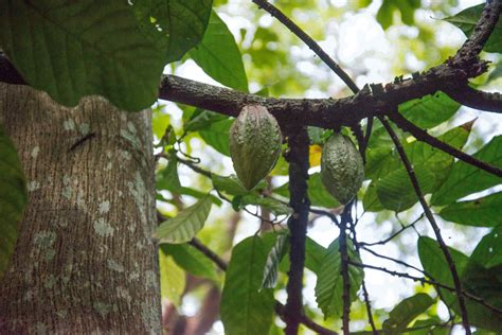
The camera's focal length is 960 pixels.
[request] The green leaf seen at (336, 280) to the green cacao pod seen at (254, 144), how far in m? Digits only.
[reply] 0.50
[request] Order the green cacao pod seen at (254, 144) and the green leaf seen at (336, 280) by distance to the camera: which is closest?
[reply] green cacao pod
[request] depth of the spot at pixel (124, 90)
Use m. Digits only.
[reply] 1.38
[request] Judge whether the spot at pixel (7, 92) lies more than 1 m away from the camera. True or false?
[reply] true
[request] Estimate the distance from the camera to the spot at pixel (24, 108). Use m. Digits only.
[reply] 1.76
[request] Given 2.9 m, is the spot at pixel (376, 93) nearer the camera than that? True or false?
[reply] true
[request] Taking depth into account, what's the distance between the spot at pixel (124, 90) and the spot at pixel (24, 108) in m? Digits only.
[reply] 0.45
